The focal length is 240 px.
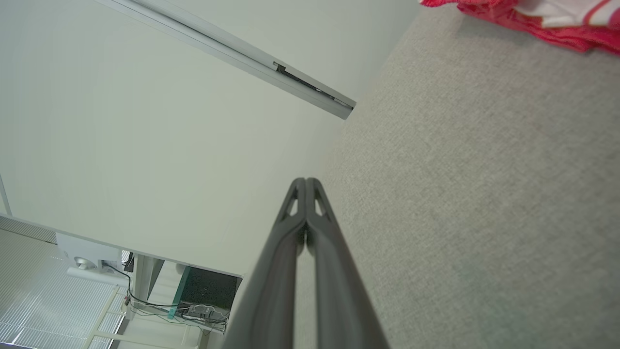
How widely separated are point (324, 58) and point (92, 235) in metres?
1.214

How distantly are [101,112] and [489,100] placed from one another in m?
0.903

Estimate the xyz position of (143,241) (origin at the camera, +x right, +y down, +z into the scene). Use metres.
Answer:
(-0.743, 0.312, 1.046)

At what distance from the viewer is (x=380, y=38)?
583mm

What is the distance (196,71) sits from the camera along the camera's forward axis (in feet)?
2.026

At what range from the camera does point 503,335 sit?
0.114 metres

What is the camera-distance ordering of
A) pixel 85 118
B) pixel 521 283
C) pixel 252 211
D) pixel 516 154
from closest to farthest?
pixel 521 283, pixel 516 154, pixel 85 118, pixel 252 211

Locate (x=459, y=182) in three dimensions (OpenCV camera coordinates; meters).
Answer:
(0.104, 0.007, 0.161)

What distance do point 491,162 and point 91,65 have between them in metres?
0.864

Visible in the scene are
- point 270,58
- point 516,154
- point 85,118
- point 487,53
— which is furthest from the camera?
point 85,118

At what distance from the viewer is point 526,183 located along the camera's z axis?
0.126 m

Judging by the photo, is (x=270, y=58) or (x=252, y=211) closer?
(x=270, y=58)

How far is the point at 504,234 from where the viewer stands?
0.127 m

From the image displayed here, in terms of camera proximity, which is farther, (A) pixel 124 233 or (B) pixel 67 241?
(B) pixel 67 241

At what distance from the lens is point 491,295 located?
0.406ft

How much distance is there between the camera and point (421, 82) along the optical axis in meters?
0.240

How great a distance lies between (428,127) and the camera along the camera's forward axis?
205 millimetres

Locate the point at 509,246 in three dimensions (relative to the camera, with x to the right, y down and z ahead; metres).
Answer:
(0.108, 0.041, 0.124)

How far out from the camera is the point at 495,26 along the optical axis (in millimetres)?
179

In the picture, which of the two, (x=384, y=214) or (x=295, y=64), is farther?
(x=295, y=64)

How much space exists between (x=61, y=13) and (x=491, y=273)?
35.53 inches

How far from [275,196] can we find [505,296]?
0.813 m

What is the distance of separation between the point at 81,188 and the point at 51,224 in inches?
12.46
